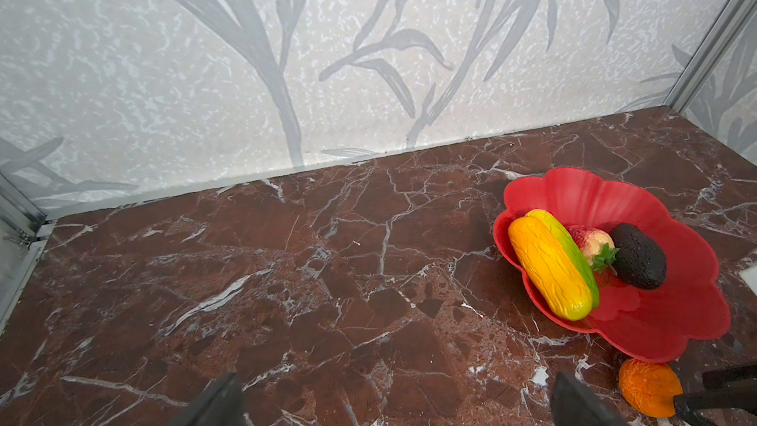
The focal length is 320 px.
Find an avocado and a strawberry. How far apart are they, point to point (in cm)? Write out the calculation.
Avocado: pixel (640, 264), depth ≈ 37.0 cm
Strawberry: pixel (595, 242), depth ≈ 38.9 cm
Gap in the image plane ≈ 4.5 cm
Depth gap = 38.9 - 37.0 = 1.9 cm
Distance = √(gap in the image plane² + depth gap²) = √(4.5² + 1.9²) = 4.9 cm
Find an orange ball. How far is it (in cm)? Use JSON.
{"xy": [650, 382], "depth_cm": 29.9}
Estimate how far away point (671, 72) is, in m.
0.68
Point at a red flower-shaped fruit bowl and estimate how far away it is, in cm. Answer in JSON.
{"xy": [646, 320], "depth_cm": 36.5}
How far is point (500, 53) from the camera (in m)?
0.54
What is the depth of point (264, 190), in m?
0.50
